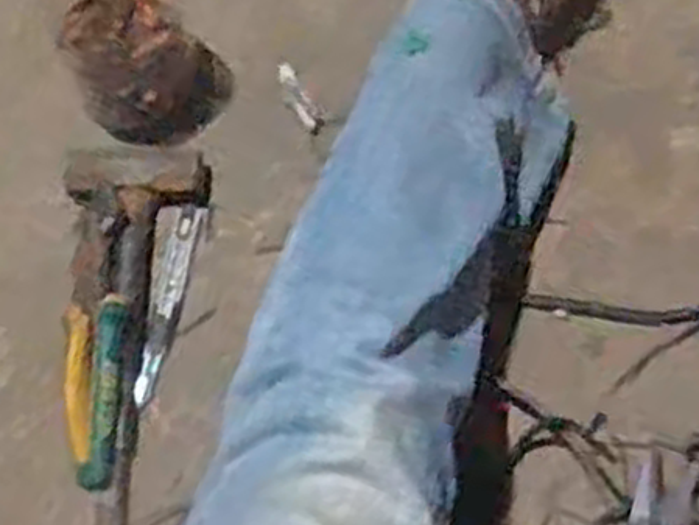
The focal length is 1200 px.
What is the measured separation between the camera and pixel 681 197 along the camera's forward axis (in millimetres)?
872

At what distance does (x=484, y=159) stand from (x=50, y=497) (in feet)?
1.23

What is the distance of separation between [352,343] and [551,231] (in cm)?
26.3

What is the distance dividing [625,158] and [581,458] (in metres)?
0.23

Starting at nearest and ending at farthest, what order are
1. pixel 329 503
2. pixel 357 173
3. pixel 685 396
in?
pixel 329 503 → pixel 357 173 → pixel 685 396

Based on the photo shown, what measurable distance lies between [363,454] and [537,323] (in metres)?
0.29

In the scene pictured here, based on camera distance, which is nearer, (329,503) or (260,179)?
(329,503)

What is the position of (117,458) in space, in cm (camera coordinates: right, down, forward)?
(-16.0, 13.5, 82.3)

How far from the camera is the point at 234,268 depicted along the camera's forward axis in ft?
2.86

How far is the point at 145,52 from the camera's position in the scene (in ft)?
2.78

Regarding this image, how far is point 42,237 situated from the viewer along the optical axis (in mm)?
878

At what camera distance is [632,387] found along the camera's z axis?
83.9 centimetres

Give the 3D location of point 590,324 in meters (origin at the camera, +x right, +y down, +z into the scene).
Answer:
(0.171, 0.044, 0.852)

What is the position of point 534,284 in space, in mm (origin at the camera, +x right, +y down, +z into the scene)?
(133, 16, 859)

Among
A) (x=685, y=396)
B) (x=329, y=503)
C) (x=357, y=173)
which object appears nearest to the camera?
(x=329, y=503)

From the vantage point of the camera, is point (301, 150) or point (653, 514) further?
point (301, 150)

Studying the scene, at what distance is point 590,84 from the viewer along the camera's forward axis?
2.934 feet

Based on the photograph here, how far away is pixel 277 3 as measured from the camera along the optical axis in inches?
37.16

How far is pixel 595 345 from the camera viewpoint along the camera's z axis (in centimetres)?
85.0

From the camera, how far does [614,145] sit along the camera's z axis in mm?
885

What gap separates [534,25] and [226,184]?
9.86 inches

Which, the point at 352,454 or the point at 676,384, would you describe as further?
the point at 676,384

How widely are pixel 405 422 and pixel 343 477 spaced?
5.3 centimetres
